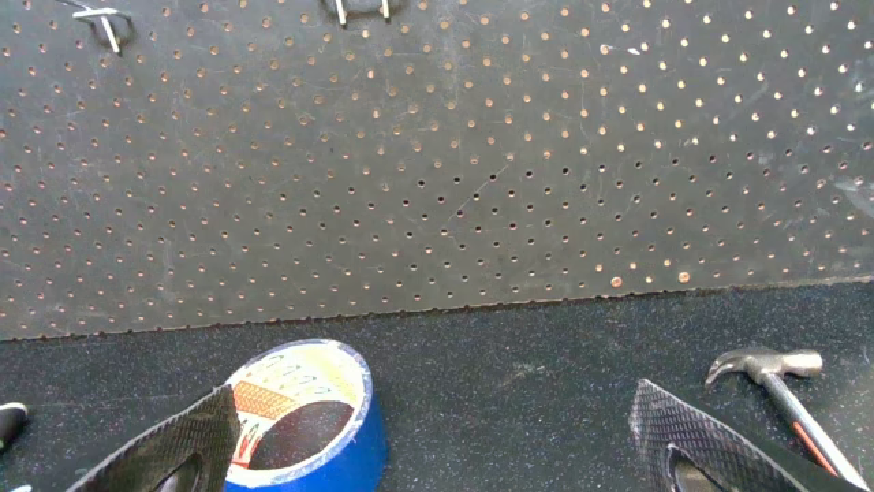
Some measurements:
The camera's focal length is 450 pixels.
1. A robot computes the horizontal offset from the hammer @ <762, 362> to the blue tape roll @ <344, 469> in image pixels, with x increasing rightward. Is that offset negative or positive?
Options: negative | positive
negative
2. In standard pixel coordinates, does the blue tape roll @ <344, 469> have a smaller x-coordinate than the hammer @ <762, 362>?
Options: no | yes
yes
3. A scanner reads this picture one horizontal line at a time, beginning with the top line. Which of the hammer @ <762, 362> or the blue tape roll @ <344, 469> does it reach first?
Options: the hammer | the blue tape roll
the hammer
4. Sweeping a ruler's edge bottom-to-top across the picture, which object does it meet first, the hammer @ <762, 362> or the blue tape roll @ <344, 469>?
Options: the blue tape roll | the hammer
the blue tape roll
